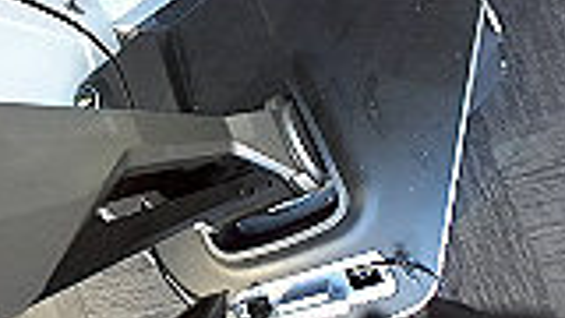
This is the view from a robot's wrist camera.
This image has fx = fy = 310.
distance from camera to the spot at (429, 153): 0.36 metres
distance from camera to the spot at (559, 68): 0.56 metres
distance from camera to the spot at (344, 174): 0.40 metres
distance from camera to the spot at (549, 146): 0.58 metres
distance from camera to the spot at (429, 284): 0.36 metres
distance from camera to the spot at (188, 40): 0.54 metres
